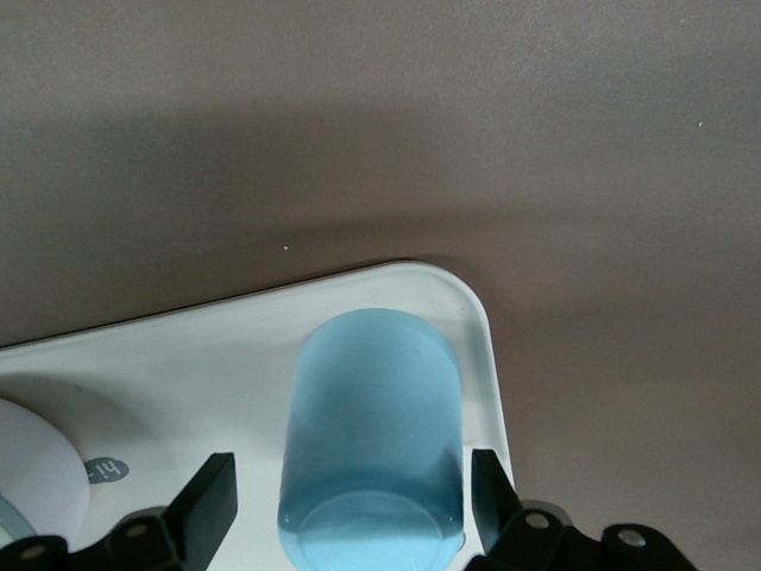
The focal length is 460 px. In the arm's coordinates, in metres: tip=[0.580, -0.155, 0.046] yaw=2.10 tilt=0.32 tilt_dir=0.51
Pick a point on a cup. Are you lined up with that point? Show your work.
Cup: pixel (371, 430)
Going straight down, the gripper lands at: (355, 465)
Offset right in the image ≈ 0.006 m
Offset up in the image ≈ 0.029 m
Image right, in the arm's axes = (cos(yaw), sin(yaw)) = (cos(2.10), sin(2.10)) = (-0.505, 0.863)
Image up, in the arm's axes = (-sin(yaw), cos(yaw)) = (-0.863, -0.505)
Move = offset right · image right + offset up · image up = 0.006 · (-0.505, 0.863) + 0.029 · (-0.863, -0.505) = (-0.028, -0.009) m
Target = tip + move = (0.580, -0.155) + (-0.028, -0.009) = (0.552, -0.164) m
Length of the move = √((-0.028)² + (-0.009)²) = 0.029 m
Lined up (within 0.02 m)? 0.029 ≥ 0.02, so no
